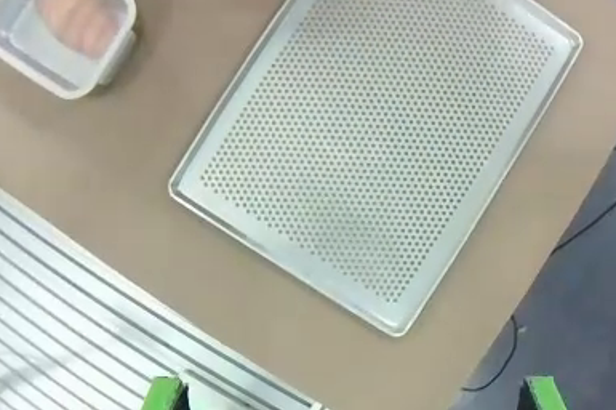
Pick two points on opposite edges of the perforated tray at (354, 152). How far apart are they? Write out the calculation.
True size ~ 30.8 cm
Opposite edges: (260, 40), (495, 190)
Size in the image = sqrt((495 - 260)**2 + (190 - 40)**2) = 279 px
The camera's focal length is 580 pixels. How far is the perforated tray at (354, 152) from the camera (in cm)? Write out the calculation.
Distance = focal length * true size / size in the image = 580 * 30.8 / 279 = 64.0 cm
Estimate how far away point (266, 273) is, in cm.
63.1
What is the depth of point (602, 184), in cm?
152.7
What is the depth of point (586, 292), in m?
1.548
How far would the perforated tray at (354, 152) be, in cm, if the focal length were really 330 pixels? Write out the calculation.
Distance = focal length * true size / size in the image = 330 * 30.8 / 279 = 36.4 cm
